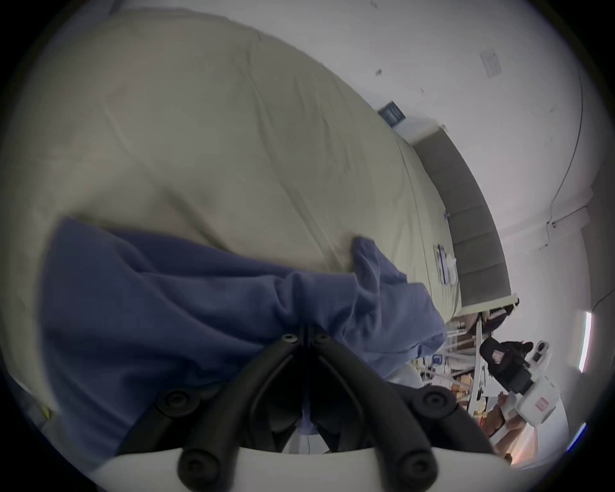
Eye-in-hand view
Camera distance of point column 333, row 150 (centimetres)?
Roughly 19.4 cm.
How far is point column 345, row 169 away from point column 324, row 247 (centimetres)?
approx 11.0 cm
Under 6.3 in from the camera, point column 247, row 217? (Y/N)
Y
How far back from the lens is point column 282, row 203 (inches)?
5.2 in.
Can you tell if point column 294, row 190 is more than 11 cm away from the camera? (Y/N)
Y
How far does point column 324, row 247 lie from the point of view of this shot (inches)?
Around 6.0 in.
